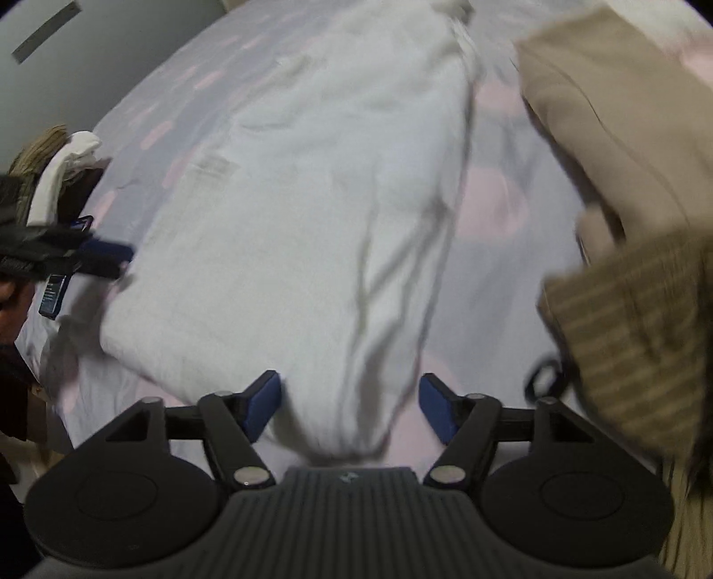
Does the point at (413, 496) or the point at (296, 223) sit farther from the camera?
The point at (296, 223).

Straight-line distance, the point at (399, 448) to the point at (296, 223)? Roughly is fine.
17 centimetres.

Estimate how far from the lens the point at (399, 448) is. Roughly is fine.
17 centimetres.

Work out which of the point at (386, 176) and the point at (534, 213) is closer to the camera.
The point at (534, 213).

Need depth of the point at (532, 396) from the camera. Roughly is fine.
15 centimetres.

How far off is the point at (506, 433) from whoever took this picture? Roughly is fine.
8 centimetres.

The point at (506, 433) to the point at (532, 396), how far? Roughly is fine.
9 centimetres.

